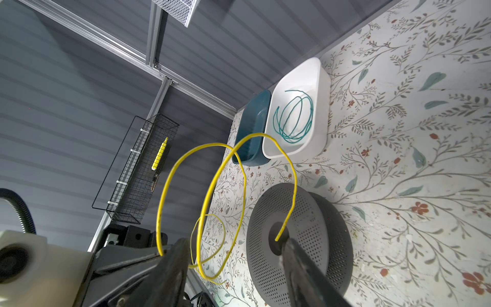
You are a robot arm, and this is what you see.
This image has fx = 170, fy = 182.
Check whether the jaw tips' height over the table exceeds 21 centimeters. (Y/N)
Y
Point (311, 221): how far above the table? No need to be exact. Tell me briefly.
It's 7 centimeters up.
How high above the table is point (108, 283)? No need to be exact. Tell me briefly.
Its height is 32 centimeters.
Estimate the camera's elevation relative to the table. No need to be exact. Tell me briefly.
It's 32 centimeters up.
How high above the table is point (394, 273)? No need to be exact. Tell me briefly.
It's 0 centimeters up.
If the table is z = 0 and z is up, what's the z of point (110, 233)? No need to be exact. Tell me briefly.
It's 33 centimeters up.
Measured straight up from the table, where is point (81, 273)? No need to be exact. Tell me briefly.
Its height is 34 centimeters.
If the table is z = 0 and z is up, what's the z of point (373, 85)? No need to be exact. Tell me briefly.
Its height is 0 centimeters.
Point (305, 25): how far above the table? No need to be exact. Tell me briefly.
Its height is 7 centimeters.
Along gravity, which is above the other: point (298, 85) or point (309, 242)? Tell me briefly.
Point (309, 242) is higher.
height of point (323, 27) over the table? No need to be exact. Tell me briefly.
Its height is 4 centimeters.
